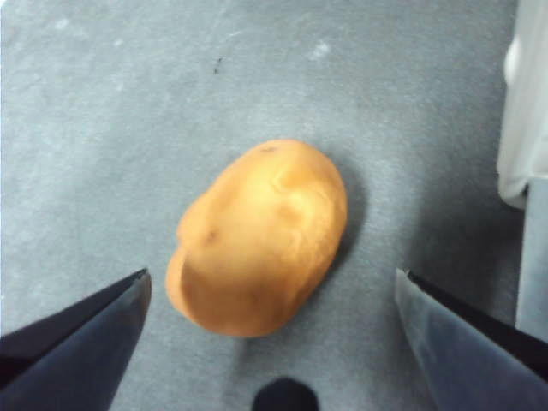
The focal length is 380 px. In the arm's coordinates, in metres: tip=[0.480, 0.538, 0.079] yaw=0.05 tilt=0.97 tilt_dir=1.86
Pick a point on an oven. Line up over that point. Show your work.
Oven: pixel (533, 110)
Going straight down, the gripper lands at: (280, 278)
Error right in the image: about 0.086 m
Error up in the image: about 0.040 m
Image right, in the arm's axes = (cos(yaw), sin(yaw)) = (cos(0.05), sin(0.05)) = (0.999, 0.050)
Image up, in the arm's axes = (-sin(yaw), cos(yaw)) = (-0.050, 0.999)
Move = error right * image right + error up * image up = 0.086 * (0.999, 0.050) + 0.040 * (-0.050, 0.999) = (0.084, 0.044) m
Target = tip + move = (0.480, 0.538) + (0.084, 0.044) = (0.564, 0.582) m
Length of the move = sqrt(0.084^2 + 0.044^2) = 0.095 m
Already lined up (within 0.02 m)? 0.095 >= 0.02, so no
